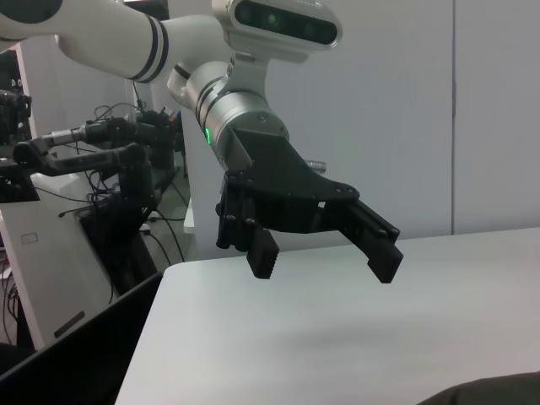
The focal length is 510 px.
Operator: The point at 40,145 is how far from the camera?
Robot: It's 140.3 cm away.
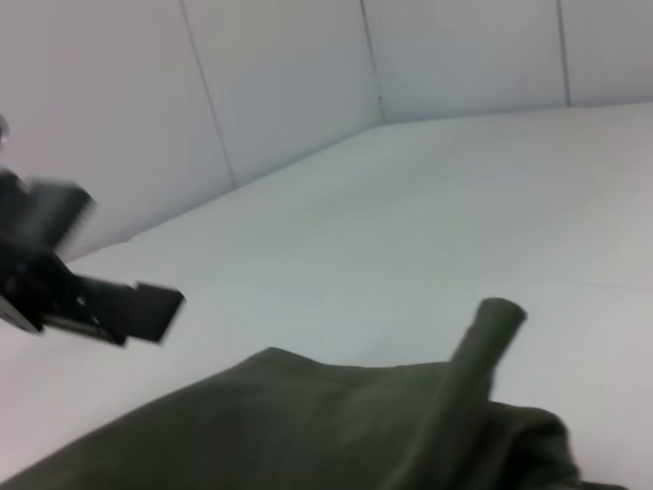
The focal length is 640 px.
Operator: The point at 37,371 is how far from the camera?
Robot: It's 55.0 cm away.
